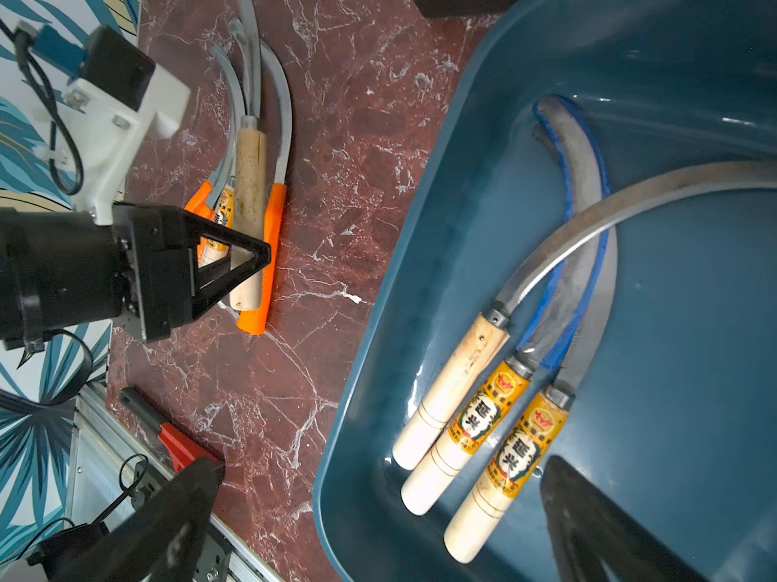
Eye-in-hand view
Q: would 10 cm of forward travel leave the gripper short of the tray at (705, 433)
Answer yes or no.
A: no
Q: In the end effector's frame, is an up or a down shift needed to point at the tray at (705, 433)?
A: down
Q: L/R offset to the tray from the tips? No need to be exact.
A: 18 cm right
